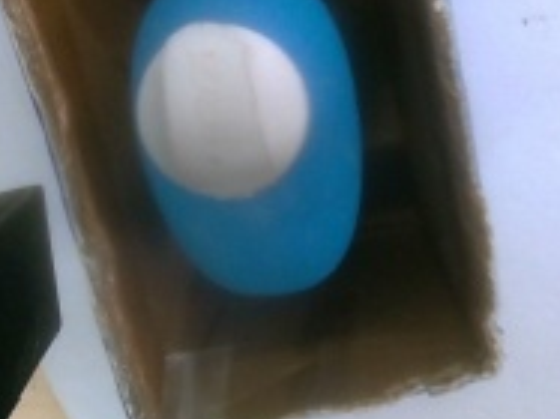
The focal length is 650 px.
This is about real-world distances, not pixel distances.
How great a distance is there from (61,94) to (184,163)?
5.7 cm

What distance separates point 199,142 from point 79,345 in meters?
0.266

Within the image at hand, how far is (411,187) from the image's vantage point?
30.4 centimetres

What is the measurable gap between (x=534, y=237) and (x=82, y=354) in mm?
242

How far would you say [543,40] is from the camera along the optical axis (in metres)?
0.295

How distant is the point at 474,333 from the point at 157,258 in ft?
0.309

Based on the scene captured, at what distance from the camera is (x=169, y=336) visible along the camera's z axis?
0.628 feet

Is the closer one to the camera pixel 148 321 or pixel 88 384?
pixel 148 321

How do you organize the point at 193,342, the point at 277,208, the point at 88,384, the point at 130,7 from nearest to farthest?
the point at 277,208
the point at 193,342
the point at 130,7
the point at 88,384

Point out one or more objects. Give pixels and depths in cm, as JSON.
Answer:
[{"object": "blue bottle", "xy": [247, 124], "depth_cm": 11.8}]

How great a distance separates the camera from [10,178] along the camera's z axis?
1.124ft

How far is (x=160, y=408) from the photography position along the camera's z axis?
6.87 inches

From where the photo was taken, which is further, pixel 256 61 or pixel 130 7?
pixel 130 7

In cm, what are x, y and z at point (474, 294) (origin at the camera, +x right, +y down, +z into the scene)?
(4.8, 2.1, 16.2)

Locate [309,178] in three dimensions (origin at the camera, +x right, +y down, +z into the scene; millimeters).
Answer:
(6, -7, 137)

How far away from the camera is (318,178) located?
14.1 cm

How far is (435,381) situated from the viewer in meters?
0.164

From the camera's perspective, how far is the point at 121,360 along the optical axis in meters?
0.167
